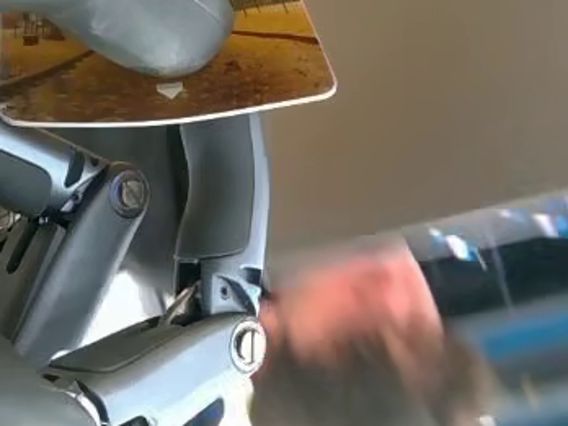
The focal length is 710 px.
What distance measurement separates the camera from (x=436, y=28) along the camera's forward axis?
0.998 ft

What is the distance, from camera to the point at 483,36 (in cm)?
30.1

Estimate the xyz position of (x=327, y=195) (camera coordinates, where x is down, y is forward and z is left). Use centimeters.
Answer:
(-0.7, 28.5, -1.6)

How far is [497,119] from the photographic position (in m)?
0.289

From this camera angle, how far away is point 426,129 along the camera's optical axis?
290 mm

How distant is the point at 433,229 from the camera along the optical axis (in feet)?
0.910

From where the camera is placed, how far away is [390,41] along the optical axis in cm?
30.5

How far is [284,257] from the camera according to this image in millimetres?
278

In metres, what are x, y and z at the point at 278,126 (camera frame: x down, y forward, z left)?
(-0.037, 0.297, 0.003)

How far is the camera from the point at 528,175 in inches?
11.03

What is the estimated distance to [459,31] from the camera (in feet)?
0.993

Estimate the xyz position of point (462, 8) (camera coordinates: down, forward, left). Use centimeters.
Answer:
(-8.7, 30.6, -7.5)
